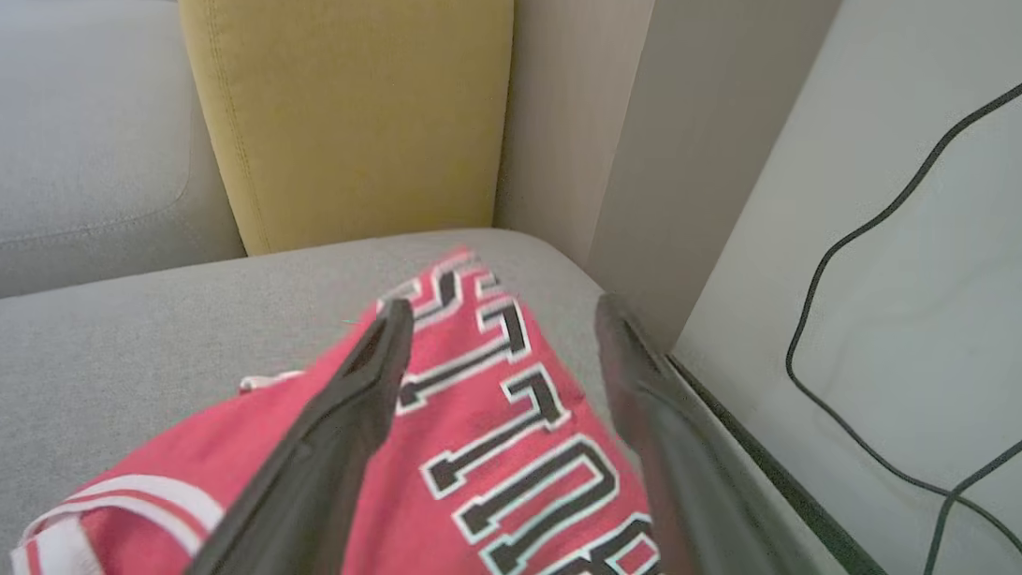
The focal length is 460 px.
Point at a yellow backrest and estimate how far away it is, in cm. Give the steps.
Location: (346, 69)
Edges: (195, 78), (509, 78)
Span in the image = 509 - 195 = 314 px
True span ≈ 30.0 cm
Depth = focal length · true span / span in the image = 460 · 30.0 / 314 = 43.9 cm
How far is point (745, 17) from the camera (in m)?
0.393
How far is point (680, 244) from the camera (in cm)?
57.0
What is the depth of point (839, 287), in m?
0.500
